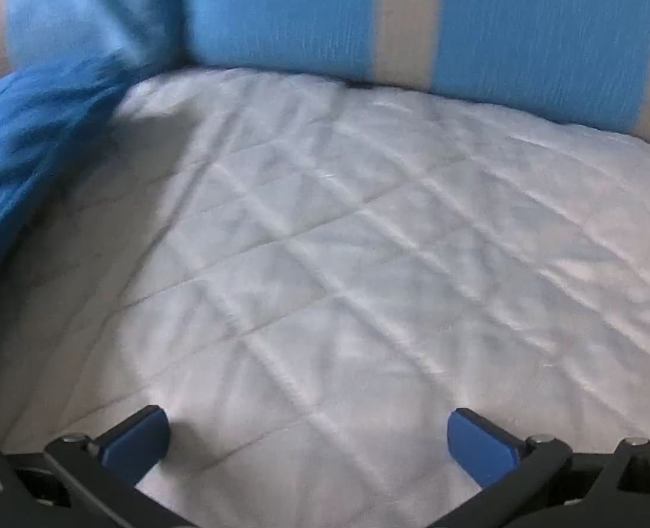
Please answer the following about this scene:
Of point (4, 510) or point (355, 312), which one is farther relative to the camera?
point (355, 312)

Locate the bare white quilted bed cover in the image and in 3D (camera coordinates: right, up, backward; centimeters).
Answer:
(372, 238), at (2.3, 1.2, -21.0)

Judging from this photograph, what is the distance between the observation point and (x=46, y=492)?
69 mm

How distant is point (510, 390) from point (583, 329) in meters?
0.05

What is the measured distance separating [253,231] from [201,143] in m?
0.09

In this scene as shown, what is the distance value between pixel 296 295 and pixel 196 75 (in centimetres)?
24.8

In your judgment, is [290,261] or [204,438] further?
[290,261]

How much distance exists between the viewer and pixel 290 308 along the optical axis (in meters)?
0.18

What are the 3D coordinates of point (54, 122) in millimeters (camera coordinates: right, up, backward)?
(-145, 80, -194)

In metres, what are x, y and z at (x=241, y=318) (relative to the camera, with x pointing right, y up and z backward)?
(-0.034, -0.022, -0.175)

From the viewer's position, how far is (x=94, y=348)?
16.0cm

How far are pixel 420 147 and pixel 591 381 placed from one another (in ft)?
0.58

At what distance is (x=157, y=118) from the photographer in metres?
0.29

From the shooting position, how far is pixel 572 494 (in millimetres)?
73

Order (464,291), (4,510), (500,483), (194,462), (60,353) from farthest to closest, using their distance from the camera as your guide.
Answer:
(464,291)
(60,353)
(194,462)
(500,483)
(4,510)

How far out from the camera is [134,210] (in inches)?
8.75

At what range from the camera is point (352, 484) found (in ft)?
0.41

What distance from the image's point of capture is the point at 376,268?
197 mm
